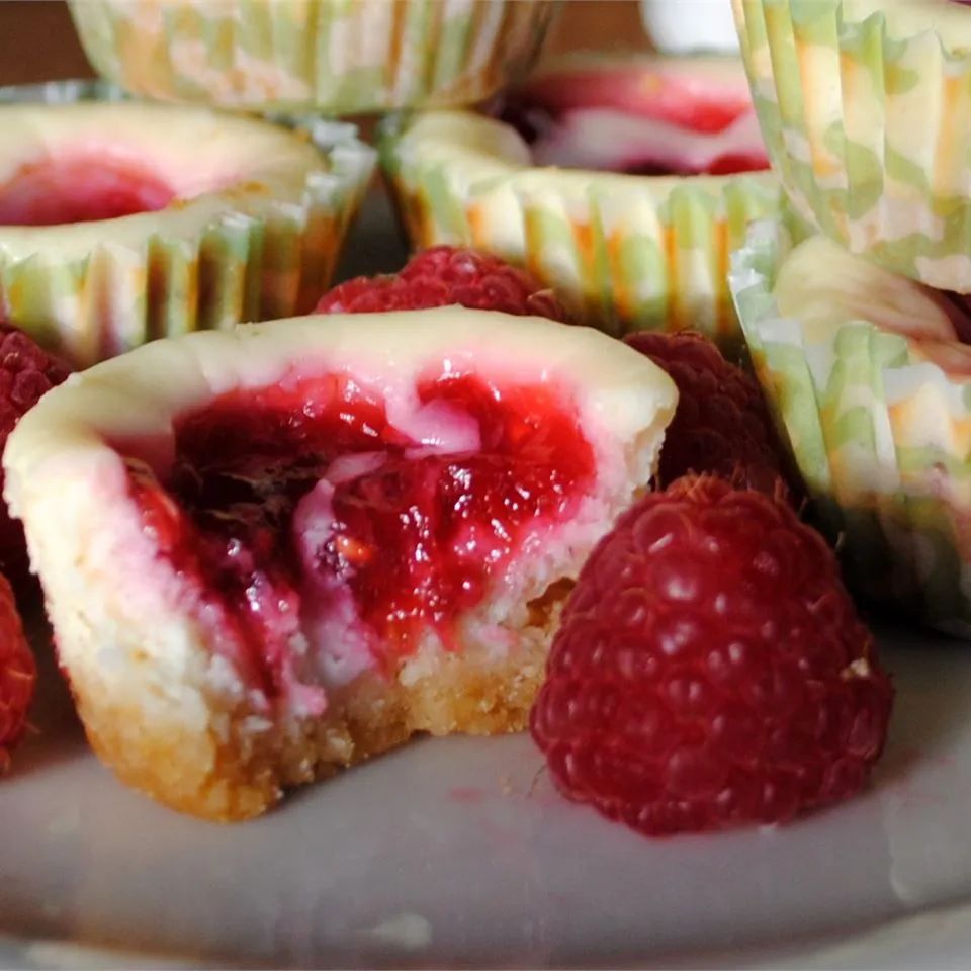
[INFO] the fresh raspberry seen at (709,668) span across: 0.9 inches
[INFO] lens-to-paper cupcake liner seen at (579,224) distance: 8.1 inches
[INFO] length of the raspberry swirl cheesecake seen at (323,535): 1.8 inches
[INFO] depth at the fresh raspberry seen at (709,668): 5.6 inches
